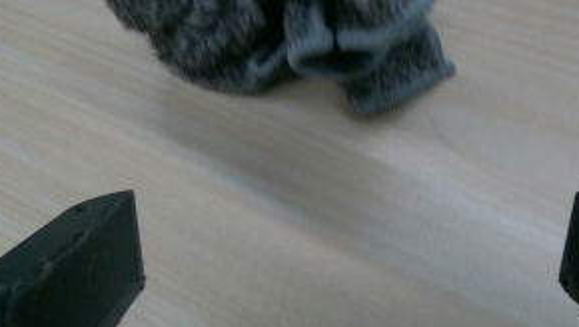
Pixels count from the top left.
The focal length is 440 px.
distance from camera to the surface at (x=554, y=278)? 0.143 m
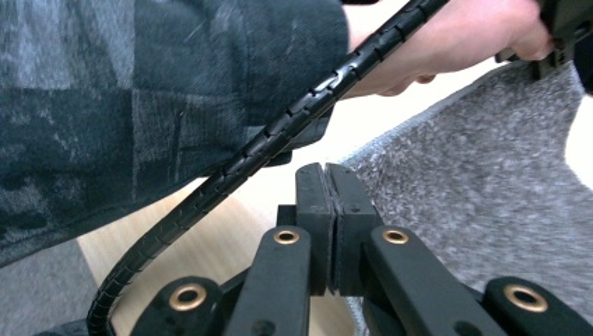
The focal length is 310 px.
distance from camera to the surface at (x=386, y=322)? 0.065 m
